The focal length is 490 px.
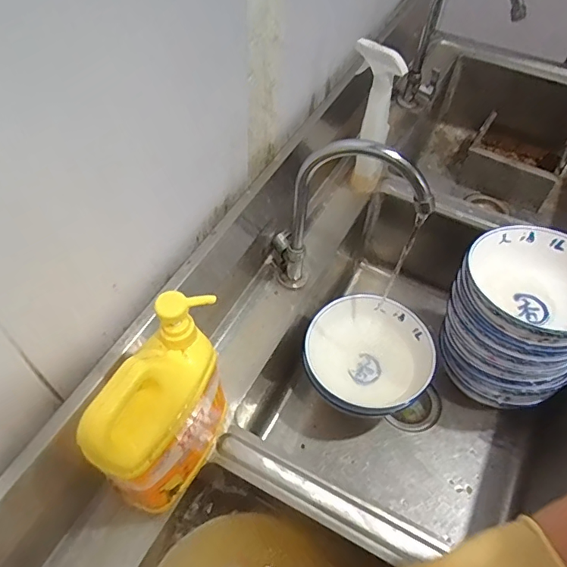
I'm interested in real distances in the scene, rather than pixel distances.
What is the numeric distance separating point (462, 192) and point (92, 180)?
0.915 m

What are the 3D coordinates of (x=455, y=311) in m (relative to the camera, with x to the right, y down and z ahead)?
(0.255, 0.042, 0.724)

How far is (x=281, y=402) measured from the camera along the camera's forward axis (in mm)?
844

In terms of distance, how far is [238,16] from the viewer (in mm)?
544

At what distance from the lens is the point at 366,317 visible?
844 mm

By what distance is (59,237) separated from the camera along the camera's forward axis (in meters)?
0.538

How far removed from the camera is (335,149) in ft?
1.860

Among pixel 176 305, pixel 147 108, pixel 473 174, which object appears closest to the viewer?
pixel 176 305

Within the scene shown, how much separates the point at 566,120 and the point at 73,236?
1.095 meters

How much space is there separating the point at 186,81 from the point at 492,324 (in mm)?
506

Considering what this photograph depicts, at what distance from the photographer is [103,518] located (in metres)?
0.544

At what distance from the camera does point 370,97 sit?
2.520ft

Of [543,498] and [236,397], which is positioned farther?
[543,498]

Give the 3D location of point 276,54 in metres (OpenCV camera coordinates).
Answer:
(-0.009, -0.302, 0.646)

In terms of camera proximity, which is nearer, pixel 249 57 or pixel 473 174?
pixel 249 57

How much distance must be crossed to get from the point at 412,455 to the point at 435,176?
694 mm

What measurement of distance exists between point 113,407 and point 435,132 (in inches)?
45.58

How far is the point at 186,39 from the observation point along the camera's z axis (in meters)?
0.549

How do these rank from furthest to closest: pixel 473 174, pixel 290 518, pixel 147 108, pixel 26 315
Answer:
pixel 473 174 > pixel 290 518 > pixel 147 108 > pixel 26 315

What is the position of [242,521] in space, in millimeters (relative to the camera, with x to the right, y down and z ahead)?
(-51, 302, 622)

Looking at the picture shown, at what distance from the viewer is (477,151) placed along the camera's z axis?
3.681ft

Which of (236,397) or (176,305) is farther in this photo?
(236,397)

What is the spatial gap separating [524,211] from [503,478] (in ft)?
2.059
